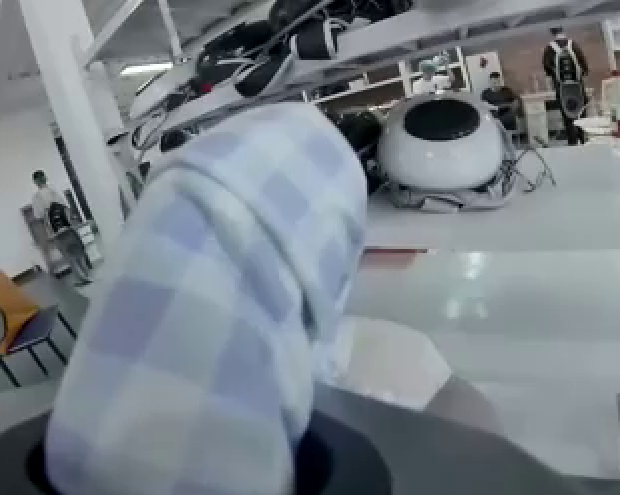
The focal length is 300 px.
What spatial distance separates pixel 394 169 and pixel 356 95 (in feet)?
16.523

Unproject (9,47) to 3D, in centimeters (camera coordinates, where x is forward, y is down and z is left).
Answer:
(124.6, -159.4, 216.5)

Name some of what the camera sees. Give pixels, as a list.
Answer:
- bunched checked cloth [215, 311]

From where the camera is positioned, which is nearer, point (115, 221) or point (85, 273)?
point (115, 221)

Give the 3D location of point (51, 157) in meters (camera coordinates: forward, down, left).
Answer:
(3.169, -1.316, 3.643)

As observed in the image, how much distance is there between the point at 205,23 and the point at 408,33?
1.073 meters

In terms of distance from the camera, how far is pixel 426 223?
697 mm

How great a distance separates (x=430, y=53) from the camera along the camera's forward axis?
37.55 inches

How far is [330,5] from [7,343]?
1.757 m

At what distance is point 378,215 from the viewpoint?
79.3 centimetres

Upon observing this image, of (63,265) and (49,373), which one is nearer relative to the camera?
(49,373)

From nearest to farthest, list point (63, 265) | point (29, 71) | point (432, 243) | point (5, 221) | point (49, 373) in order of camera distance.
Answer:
point (432, 243)
point (49, 373)
point (29, 71)
point (5, 221)
point (63, 265)

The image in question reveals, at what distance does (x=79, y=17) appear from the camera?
2.892 ft

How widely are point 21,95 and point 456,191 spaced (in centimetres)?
430.9

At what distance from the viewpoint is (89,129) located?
1015 mm

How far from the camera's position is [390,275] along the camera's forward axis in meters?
1.259

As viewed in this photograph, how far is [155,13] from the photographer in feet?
2.526

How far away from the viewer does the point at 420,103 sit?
2.459 ft
